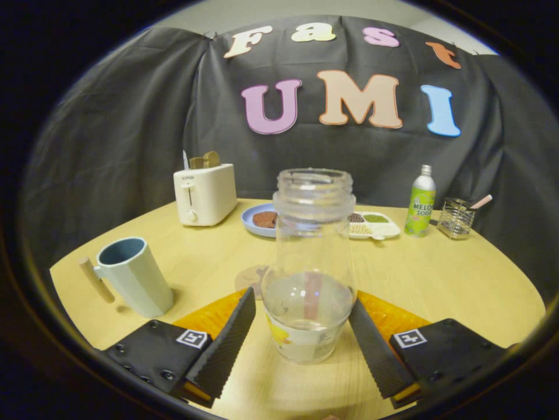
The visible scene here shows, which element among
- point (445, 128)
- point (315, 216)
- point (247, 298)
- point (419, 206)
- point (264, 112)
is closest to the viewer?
point (315, 216)

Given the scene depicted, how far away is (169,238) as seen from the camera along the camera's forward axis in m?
0.423

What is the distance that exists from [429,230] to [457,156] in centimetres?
44.6

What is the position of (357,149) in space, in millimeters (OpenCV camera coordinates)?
(295, -274, 663)

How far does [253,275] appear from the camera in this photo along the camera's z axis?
0.283 m

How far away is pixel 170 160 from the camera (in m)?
0.893

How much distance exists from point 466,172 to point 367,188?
457 millimetres

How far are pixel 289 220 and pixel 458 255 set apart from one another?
40.6 cm

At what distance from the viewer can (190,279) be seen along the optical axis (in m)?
0.276

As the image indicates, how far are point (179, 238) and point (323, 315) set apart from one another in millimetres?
429

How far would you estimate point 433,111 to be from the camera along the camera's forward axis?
1.550 feet

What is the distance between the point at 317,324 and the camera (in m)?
0.091

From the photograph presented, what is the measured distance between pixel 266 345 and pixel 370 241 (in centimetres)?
31.5

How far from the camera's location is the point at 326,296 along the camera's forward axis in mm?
93

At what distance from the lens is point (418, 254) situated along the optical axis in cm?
29.3

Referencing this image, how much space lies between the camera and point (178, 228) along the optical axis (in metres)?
0.485

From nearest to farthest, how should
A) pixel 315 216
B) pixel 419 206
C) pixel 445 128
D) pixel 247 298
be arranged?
pixel 315 216, pixel 247 298, pixel 419 206, pixel 445 128

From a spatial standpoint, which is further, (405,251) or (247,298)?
(405,251)

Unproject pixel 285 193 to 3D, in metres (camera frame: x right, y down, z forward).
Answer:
(0.002, -0.009, 0.089)

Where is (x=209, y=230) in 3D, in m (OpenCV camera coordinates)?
(-0.181, 0.057, 0.467)

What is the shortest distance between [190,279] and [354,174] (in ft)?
2.241

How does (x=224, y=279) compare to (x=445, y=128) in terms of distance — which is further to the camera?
(x=445, y=128)

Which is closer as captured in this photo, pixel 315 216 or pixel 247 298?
pixel 315 216
